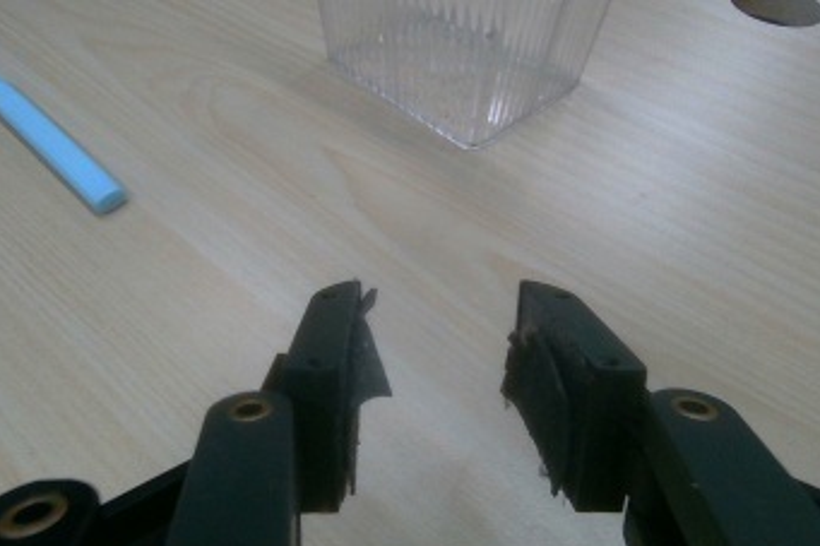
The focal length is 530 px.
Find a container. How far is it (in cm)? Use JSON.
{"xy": [467, 61], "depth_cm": 18.8}
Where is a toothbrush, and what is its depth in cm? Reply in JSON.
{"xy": [85, 176], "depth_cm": 20.3}
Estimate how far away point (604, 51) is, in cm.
25.9
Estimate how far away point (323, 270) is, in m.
0.18
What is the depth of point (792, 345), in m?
0.16
